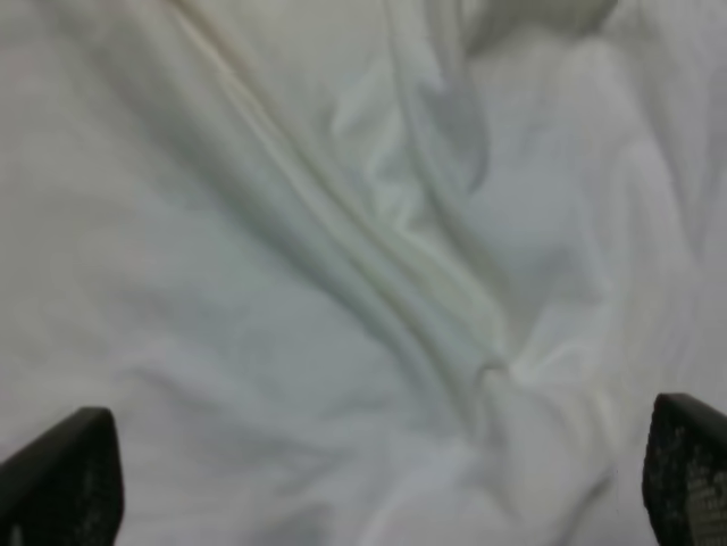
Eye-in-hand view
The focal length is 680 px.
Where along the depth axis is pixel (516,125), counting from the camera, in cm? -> Somewhere near 23.4 cm.
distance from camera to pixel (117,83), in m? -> Close to 0.231 m.
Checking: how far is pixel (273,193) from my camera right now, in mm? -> It's roughly 233 mm from the lens.
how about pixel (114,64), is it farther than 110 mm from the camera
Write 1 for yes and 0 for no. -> 1
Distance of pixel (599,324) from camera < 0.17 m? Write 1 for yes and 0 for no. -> 0
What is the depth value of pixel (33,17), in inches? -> I'd estimate 9.1 in.
